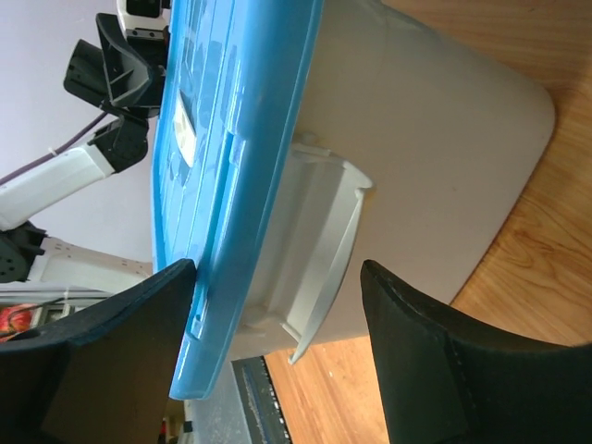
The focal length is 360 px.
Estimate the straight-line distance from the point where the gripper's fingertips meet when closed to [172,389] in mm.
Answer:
70

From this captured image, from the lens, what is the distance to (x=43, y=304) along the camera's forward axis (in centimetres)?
85.0

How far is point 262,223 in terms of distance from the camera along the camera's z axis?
0.12 m

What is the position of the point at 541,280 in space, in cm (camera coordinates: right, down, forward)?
(13.9, 3.4, 19.9)

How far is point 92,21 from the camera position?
0.67m

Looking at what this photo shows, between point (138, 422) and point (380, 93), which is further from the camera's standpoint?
point (380, 93)

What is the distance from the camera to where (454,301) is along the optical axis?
0.819ft

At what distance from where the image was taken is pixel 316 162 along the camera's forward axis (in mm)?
125

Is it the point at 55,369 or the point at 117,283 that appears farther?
the point at 117,283

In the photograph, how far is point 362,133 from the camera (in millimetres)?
138

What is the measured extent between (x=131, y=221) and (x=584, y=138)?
91.5cm

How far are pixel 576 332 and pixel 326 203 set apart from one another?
0.15 m

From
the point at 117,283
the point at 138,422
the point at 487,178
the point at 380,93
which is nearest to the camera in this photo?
the point at 138,422

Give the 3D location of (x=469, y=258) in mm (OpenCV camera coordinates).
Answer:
(109, 24, 222)

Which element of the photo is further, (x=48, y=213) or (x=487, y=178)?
(x=48, y=213)

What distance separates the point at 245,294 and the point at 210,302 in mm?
13

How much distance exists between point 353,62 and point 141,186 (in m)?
0.84

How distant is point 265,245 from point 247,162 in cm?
4.1

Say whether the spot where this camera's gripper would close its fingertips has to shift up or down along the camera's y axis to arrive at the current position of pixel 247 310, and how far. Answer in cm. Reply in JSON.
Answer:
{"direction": "down", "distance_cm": 1.9}

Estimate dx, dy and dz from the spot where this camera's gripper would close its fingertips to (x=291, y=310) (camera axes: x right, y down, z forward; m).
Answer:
(0.006, 0.020, 0.010)

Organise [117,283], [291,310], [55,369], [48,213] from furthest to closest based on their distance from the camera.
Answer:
[48,213], [117,283], [291,310], [55,369]

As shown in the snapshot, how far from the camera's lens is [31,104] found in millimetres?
709

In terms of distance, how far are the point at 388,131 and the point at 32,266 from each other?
0.60 meters

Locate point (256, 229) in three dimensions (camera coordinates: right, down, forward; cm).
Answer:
(-1.2, 0.3, 12.0)

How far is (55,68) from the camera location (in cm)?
69.1

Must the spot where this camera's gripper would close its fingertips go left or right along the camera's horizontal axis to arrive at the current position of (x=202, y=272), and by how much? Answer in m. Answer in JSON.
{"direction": "left", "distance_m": 0.028}

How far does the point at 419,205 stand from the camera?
0.576ft
